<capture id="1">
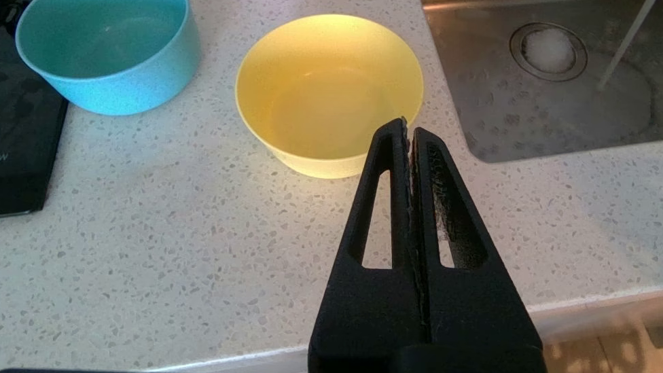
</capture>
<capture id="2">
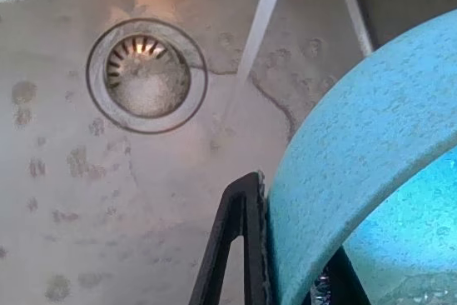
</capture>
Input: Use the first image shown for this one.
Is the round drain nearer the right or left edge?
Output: Right
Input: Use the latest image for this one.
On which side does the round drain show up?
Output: Left
